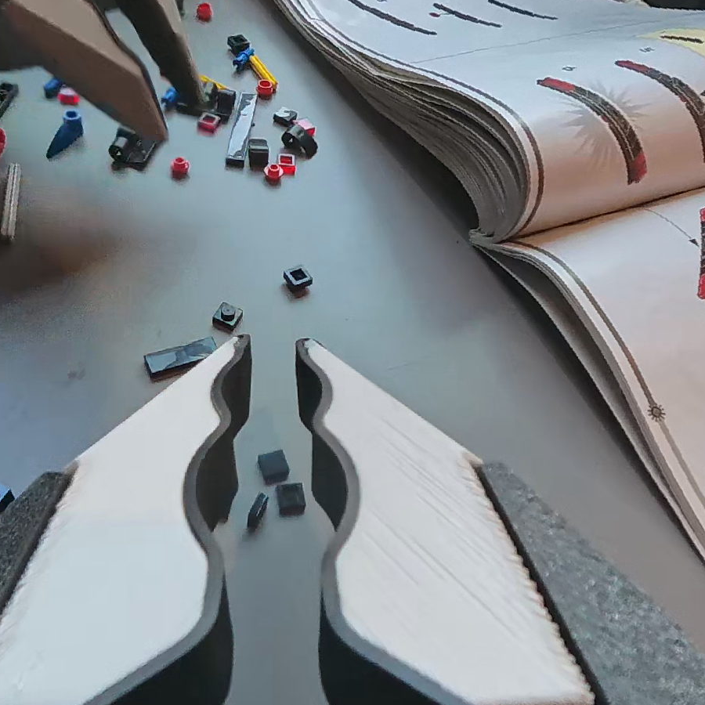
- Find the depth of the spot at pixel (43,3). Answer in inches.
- 7.2 inches
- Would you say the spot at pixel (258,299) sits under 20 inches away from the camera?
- yes
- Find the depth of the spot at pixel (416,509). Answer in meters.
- 0.088 meters
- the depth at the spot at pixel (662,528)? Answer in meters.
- 0.208 meters
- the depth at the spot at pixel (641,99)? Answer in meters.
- 0.257 meters
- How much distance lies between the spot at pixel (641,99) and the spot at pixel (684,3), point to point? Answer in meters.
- 0.241 meters
